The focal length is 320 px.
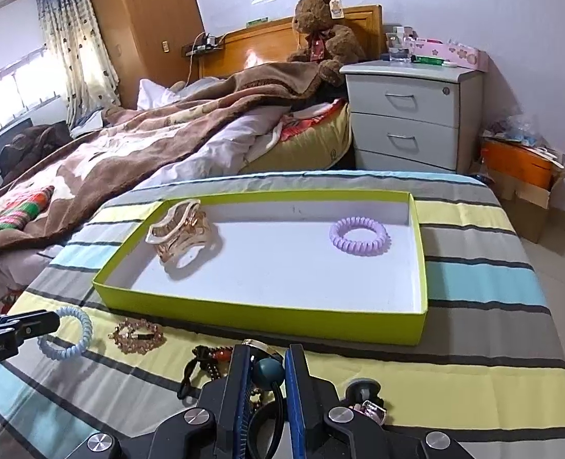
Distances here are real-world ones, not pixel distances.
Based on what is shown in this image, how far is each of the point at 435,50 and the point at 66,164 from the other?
151.6 cm

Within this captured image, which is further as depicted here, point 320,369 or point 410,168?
point 410,168

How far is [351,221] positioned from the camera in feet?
0.992

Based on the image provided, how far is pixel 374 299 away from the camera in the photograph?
0.742 ft

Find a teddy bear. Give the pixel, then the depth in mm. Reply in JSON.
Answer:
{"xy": [319, 28], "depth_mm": 1079}

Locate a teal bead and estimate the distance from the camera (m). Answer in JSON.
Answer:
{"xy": [270, 368], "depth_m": 0.110}

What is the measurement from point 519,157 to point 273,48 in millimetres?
1377

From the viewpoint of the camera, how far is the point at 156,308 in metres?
0.236

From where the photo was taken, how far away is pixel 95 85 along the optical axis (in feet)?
7.281

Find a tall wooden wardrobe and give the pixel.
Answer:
[143, 15]

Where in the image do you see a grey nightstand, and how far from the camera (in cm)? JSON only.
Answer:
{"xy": [414, 113], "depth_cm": 87.8}

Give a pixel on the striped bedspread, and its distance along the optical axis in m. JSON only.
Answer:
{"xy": [486, 290], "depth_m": 0.210}

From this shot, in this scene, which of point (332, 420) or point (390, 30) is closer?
point (332, 420)

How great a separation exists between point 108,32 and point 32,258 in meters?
2.422

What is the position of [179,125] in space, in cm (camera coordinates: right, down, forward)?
(-41.4, -43.9, 120.1)

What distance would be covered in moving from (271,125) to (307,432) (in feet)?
3.239

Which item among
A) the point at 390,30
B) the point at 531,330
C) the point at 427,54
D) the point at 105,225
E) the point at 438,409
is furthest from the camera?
the point at 390,30

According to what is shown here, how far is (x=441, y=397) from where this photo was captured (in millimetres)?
152

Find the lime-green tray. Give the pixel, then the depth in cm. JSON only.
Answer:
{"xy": [268, 318], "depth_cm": 20.2}

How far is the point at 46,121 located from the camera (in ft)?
6.687

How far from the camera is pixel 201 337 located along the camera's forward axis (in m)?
0.222

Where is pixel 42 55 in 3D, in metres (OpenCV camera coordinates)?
(-1.988, -1.621, 1.820)

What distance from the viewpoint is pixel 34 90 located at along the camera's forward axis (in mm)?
1896
